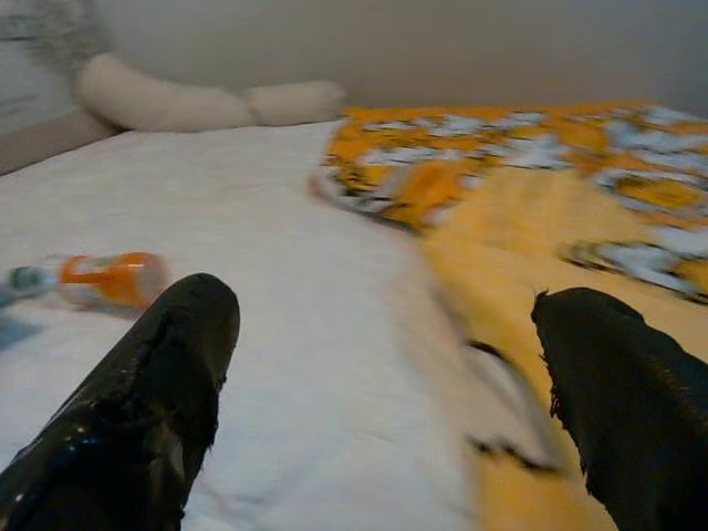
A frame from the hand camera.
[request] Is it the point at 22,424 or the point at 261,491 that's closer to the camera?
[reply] the point at 261,491
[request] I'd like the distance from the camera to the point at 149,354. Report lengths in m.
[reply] 0.067m
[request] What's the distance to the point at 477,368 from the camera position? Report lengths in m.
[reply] 0.288m
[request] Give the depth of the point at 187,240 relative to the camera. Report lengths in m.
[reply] 0.597m
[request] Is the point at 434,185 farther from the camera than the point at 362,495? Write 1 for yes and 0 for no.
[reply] 1
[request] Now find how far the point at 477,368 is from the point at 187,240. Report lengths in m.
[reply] 0.441m
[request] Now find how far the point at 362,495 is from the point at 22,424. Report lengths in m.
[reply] 0.256m
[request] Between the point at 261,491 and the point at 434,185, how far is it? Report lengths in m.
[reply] 0.369m
